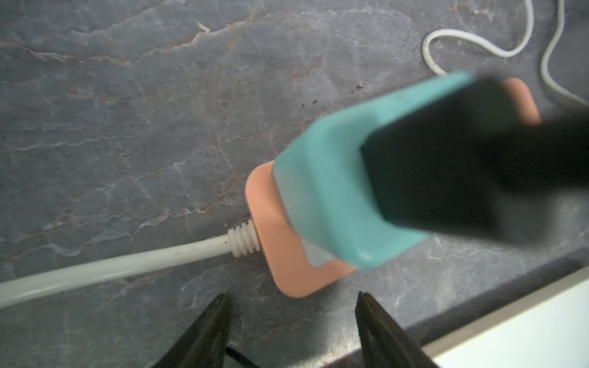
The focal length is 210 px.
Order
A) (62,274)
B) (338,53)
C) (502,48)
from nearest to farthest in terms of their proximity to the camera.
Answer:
(62,274) < (338,53) < (502,48)

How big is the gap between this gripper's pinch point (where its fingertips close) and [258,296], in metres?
0.017

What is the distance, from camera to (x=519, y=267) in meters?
0.137

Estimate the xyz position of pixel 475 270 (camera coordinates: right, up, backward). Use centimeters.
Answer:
(11.4, -5.0, -12.8)

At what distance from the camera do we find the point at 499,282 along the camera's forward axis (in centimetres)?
13.2

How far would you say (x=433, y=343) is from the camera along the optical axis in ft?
0.374

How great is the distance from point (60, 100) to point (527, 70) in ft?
0.956

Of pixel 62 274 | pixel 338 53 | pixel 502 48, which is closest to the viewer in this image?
pixel 62 274

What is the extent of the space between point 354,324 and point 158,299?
0.312ft

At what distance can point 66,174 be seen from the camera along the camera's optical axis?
87 millimetres

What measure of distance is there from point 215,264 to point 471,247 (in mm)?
152

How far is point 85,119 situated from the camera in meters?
0.090

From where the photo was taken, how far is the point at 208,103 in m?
0.102

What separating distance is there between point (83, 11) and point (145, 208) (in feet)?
0.293

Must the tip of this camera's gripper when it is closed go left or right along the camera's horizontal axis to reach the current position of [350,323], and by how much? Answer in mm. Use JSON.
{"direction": "right", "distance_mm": 30}

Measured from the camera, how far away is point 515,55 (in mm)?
155

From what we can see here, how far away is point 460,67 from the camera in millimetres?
141

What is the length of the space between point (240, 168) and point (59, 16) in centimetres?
10.1

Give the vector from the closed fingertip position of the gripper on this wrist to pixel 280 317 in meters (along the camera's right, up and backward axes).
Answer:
(-0.006, -0.009, -0.005)

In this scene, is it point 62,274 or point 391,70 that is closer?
point 62,274

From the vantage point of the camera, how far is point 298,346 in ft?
0.330

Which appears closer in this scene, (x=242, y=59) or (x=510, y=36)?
(x=242, y=59)

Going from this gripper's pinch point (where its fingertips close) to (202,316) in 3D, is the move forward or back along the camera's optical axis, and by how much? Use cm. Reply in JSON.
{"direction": "back", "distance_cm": 1.8}

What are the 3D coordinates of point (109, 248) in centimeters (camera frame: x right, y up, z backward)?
(-7.8, -2.5, -8.8)

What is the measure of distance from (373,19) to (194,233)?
0.513 feet

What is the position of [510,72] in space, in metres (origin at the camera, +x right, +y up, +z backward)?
(0.161, 0.078, -0.152)

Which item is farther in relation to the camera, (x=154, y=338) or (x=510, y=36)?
(x=510, y=36)
